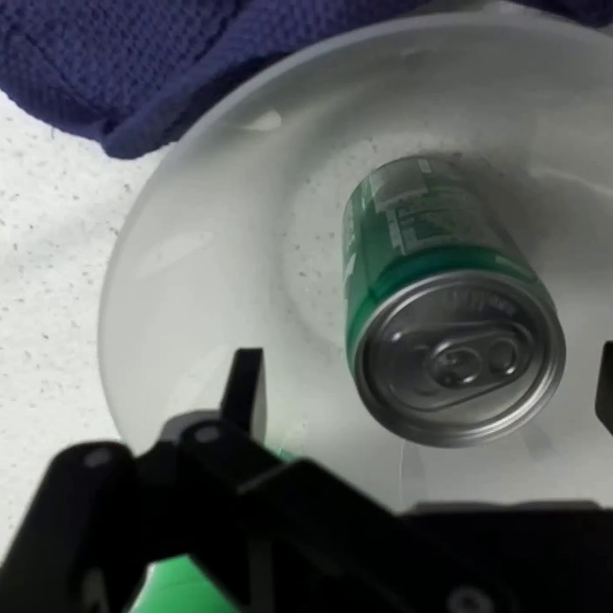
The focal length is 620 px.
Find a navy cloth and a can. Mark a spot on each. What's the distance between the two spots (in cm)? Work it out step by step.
Navy cloth: pixel (115, 66), depth ~ 22.3 cm
Can: pixel (455, 333), depth ~ 15.8 cm
Offset across the image ~ 14.1 cm
Depth offset = 22.3 - 15.8 = 6.5 cm
Total distance = sqrt(offset across the image**2 + depth offset**2) = sqrt(14.1**2 + 6.5**2) = 15.5 cm
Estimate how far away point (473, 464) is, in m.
0.294
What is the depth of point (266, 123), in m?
0.208
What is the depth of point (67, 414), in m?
0.309
